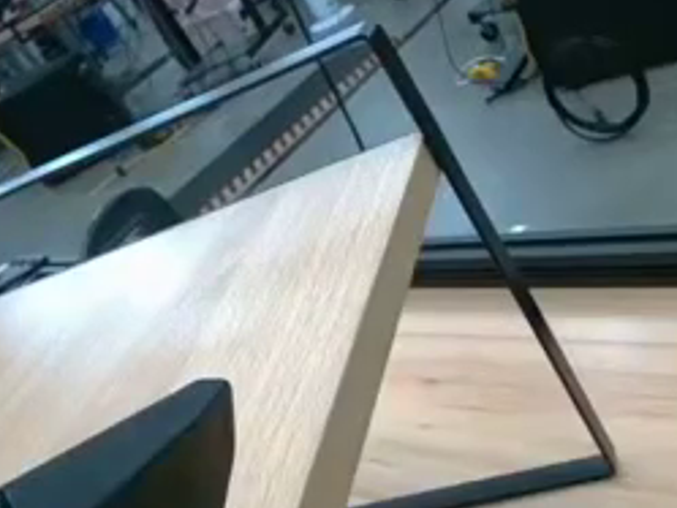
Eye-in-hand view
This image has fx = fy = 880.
Of the two, the point at (x=615, y=359) and the point at (x=322, y=381), the one nearest the camera is the point at (x=322, y=381).
From the look of it, the point at (x=194, y=17) is 458.8 centimetres from the camera.
A straight line from the point at (x=354, y=397) to the point at (x=490, y=436) would be 19.0 centimetres long.
The distance from the point at (x=322, y=381) to the point at (x=615, y=359) is 20.6 centimetres.
Looking through the camera, the point at (x=161, y=414) is about 9.6 centimetres away.
Between the point at (x=354, y=397) and the point at (x=172, y=66), the one closer to the camera is the point at (x=354, y=397).
